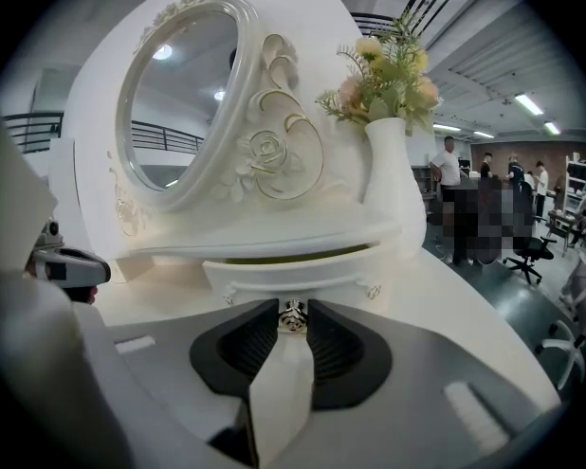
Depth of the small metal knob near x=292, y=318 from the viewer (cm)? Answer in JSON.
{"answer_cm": 10.4}
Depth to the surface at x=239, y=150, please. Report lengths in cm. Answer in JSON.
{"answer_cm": 21.0}
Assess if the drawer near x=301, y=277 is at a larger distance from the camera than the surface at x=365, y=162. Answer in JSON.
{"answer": false}
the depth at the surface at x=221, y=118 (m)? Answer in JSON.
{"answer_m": 0.183}
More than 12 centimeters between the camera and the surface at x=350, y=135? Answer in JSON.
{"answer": true}
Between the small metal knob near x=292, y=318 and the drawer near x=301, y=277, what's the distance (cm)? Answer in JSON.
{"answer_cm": 3.5}
